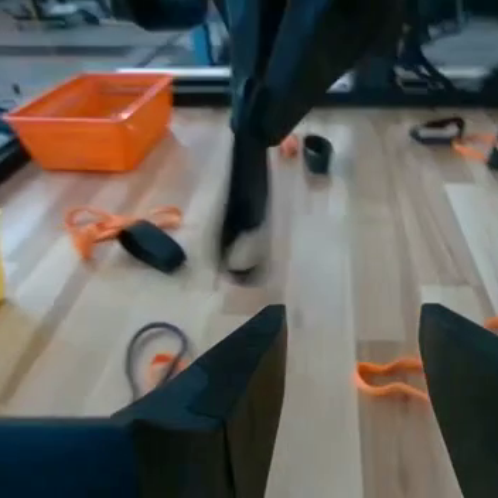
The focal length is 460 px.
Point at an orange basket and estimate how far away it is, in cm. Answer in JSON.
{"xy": [92, 125], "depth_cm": 40.6}
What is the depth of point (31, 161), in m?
0.462
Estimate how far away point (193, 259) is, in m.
0.328
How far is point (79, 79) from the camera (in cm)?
52.5
